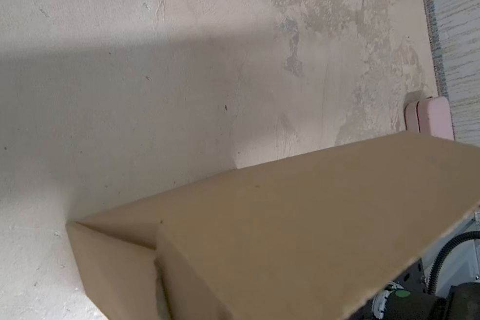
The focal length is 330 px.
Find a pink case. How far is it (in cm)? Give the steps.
Location: (428, 116)
Endpoints: (406, 123), (451, 117)
Apparent size = sqrt((451 - 406)^2 + (123 - 117)^2) = 45 px
True size: about 6.5 cm
Depth = focal length * true size / apparent size = 330 * 6.5 / 45 = 47.7 cm
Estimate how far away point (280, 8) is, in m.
0.337
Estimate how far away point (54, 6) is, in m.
0.223
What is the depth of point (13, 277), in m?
0.207
